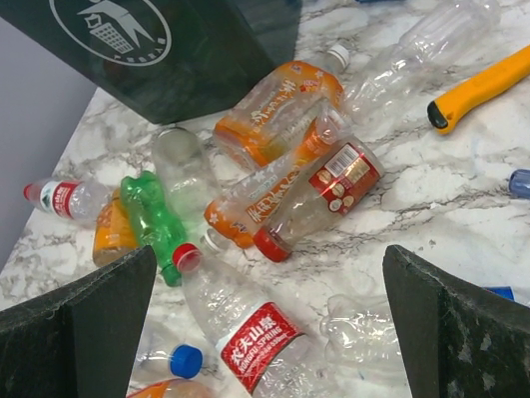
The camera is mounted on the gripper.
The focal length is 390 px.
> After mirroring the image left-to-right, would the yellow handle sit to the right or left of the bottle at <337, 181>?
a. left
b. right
a. left
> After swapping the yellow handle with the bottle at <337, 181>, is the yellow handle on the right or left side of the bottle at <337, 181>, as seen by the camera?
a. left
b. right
a. left
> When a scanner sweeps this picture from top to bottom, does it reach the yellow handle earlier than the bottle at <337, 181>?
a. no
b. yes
b. yes
